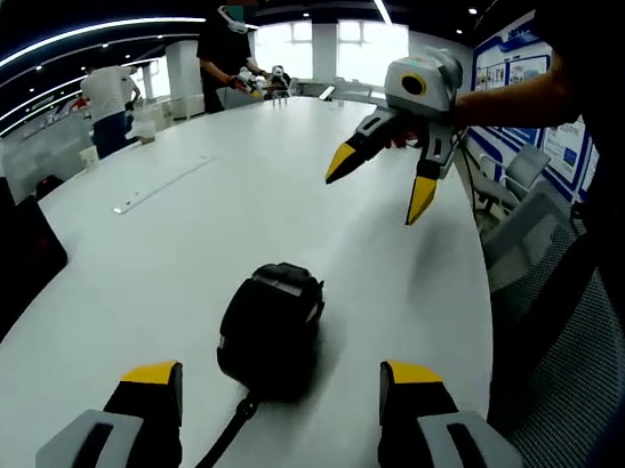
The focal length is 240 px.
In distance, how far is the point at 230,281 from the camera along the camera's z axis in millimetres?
244

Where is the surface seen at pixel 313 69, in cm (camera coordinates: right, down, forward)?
(12.7, -381.1, 462.9)

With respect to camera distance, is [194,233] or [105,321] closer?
[105,321]

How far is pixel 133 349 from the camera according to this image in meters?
0.16

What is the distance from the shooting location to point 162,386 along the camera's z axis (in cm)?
6.7

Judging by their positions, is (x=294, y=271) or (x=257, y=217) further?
(x=257, y=217)

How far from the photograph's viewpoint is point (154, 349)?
16.8 centimetres

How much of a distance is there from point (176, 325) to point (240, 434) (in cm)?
12.1

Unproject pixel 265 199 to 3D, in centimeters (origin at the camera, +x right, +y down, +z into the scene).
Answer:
(-7.6, -5.7, 38.7)

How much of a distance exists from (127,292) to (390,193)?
1.451 feet

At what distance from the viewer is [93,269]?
9.22 inches

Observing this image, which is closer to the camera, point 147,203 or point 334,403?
point 334,403

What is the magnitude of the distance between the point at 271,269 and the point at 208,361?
0.11 metres

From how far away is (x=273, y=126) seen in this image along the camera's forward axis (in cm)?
85.6

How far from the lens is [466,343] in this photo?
0.633 ft

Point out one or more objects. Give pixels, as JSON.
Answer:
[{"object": "person", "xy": [231, 26]}, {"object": "mesh chair", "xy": [574, 353]}]

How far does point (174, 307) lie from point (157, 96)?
6.88 metres

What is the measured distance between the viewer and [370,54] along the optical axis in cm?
393.8
